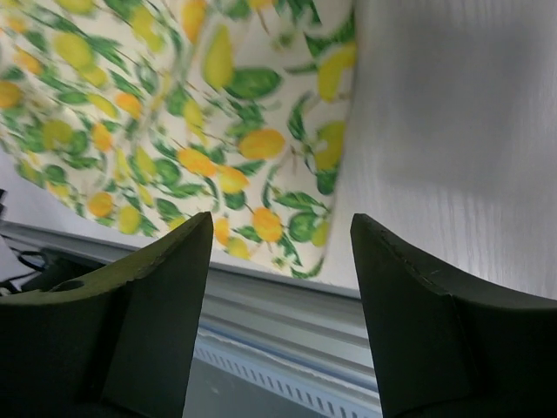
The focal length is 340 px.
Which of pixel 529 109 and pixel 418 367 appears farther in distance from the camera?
pixel 529 109

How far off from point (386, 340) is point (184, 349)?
66 mm

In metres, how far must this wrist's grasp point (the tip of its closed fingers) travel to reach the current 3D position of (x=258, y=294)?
0.126

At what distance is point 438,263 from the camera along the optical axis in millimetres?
92

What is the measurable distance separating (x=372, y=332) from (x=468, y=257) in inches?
3.04

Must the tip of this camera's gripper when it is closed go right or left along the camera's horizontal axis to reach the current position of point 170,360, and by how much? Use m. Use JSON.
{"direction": "left", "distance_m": 0.029}

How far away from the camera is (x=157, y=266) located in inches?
3.68

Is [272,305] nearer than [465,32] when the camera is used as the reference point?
No

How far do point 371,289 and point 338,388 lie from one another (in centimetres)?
16.0

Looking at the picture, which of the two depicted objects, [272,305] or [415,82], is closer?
[415,82]

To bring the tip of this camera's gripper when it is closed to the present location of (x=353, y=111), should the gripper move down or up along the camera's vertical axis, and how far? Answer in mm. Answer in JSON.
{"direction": "up", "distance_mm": 66}

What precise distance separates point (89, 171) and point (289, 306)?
20.9 cm

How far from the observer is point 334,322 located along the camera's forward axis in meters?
0.227

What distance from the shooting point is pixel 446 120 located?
14.5cm

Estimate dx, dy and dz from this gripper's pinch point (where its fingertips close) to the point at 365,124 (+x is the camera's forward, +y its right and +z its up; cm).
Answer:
(1.5, 4.8, 5.9)

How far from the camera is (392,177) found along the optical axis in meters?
0.168

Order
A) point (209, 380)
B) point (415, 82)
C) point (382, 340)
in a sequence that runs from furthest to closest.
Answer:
point (209, 380)
point (415, 82)
point (382, 340)

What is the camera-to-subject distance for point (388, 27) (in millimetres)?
142

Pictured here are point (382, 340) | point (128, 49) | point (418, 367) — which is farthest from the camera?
point (128, 49)

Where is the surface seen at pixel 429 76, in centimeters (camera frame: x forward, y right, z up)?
(14.1, 6.7, 5.7)

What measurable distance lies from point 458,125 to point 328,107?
0.058 m

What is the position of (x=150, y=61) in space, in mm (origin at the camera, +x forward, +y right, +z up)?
(201, -72, 88)

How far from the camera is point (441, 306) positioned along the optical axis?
6.7 centimetres

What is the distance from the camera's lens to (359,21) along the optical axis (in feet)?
0.480

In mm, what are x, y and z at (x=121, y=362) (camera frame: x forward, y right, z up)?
(71, -31, -32)

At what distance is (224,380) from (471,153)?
0.320 metres

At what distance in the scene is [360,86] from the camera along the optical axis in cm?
15.9
